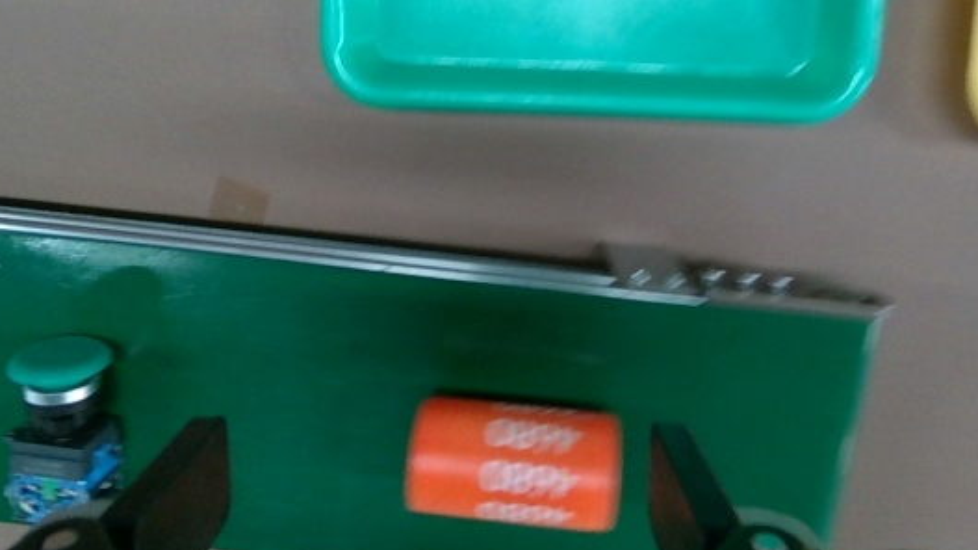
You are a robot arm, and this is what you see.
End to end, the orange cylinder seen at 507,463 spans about 9 cm.
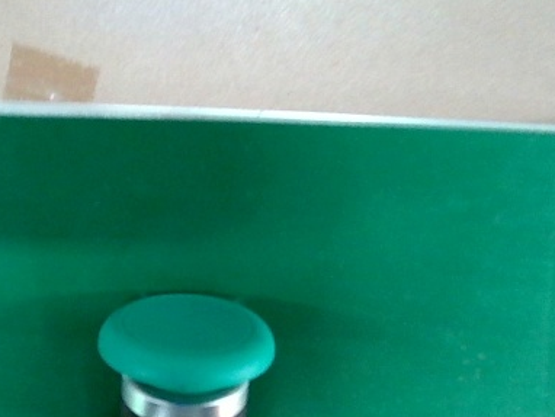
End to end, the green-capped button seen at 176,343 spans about 4 cm.
